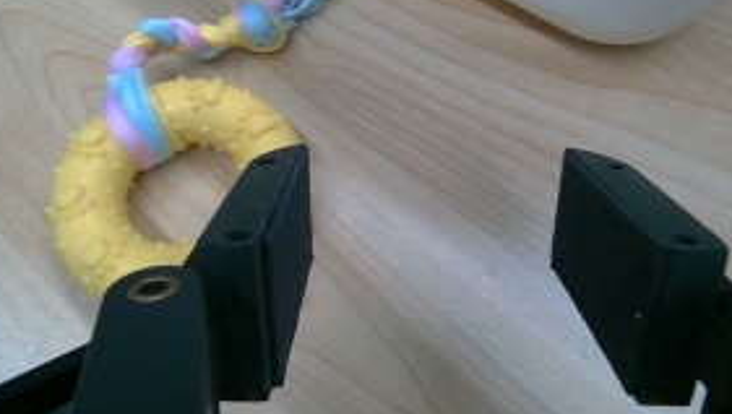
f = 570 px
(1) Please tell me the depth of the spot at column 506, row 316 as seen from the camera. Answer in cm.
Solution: Around 15.2 cm.
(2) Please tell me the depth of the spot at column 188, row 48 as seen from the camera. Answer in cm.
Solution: Around 17.7 cm.
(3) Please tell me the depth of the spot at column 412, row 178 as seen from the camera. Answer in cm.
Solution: Around 16.9 cm.
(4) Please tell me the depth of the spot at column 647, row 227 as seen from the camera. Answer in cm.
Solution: Around 7.6 cm.
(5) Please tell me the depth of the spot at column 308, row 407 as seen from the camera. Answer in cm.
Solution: Around 14.4 cm.
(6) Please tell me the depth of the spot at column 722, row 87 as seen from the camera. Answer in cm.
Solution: Around 17.8 cm.
